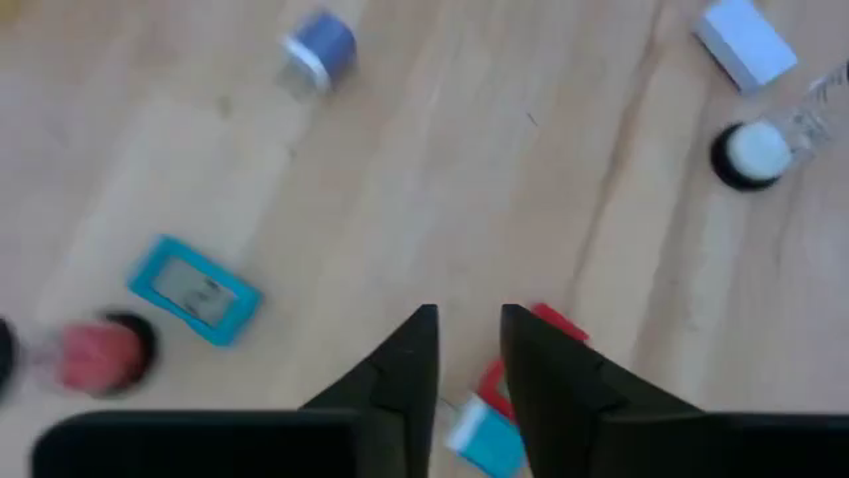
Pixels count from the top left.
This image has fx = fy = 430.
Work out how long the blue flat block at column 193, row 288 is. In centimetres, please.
roughly 6.5 cm

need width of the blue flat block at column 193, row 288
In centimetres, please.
roughly 3.4 cm

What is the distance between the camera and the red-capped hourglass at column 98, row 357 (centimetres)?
roughly 20.6 cm

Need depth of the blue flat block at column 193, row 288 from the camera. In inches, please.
roughly 9.1 in

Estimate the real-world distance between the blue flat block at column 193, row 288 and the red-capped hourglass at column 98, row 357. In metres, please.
roughly 0.051 m

